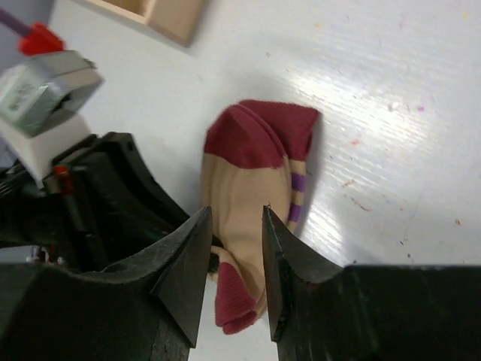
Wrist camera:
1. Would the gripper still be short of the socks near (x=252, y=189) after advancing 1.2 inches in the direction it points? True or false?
true
